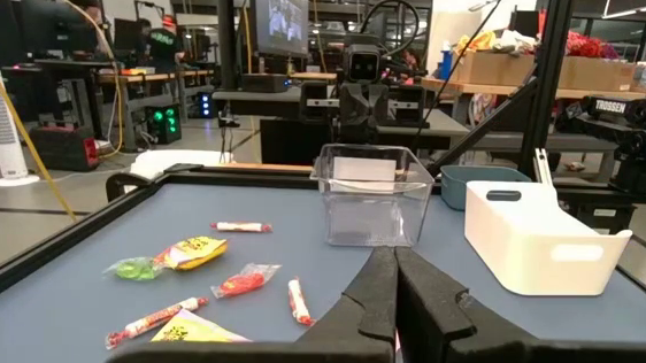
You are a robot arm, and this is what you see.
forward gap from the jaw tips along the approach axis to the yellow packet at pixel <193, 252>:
307 mm.
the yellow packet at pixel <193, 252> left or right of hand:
Left.
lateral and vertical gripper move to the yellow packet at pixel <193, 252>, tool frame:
Left 213 mm; down 151 mm.
